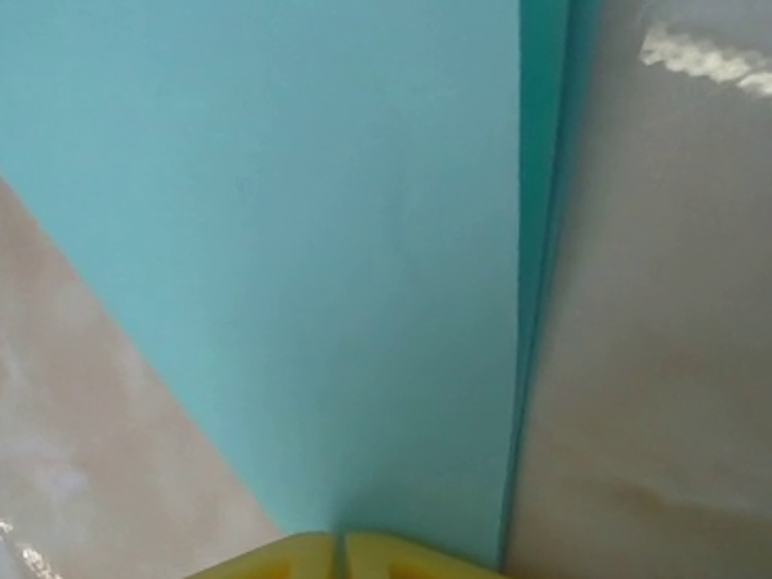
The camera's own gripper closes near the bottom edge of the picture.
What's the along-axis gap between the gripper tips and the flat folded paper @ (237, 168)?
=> 1.7 centimeters
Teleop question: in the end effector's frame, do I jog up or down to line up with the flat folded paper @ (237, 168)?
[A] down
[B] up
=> [B] up
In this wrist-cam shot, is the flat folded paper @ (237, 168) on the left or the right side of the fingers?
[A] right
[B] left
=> [B] left
